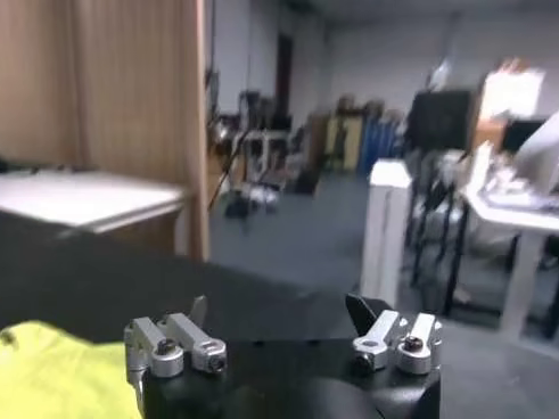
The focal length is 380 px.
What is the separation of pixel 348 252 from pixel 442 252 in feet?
2.40

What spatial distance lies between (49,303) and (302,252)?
2.69 m

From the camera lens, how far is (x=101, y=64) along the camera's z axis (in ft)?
5.46

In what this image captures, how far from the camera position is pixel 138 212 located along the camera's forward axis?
1.13m

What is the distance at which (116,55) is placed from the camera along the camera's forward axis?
1634 millimetres

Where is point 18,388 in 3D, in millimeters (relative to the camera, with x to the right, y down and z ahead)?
(-257, 176, 349)

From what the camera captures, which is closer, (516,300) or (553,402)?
(553,402)

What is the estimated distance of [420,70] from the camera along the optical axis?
694.9 cm

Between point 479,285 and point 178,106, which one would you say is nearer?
point 178,106

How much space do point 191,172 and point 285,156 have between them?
16.609 ft

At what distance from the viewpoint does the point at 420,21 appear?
6850 millimetres

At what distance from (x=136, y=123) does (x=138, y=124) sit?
0.01m

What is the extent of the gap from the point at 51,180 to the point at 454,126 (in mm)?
1899

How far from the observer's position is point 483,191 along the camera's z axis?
1570 mm

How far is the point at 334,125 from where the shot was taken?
23.231ft

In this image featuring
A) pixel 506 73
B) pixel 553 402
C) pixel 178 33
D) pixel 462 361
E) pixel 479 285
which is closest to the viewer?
pixel 553 402

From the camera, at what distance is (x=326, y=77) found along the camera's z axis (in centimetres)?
730.4

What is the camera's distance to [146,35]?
1.57 m

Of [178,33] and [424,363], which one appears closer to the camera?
[424,363]

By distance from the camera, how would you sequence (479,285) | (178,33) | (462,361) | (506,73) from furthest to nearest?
(506,73) > (479,285) > (178,33) > (462,361)

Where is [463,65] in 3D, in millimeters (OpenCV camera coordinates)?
(3253, -2545, 6818)

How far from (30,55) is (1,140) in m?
0.48

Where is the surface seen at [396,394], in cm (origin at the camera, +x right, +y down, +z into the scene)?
(4.2, 6.6, 13.5)
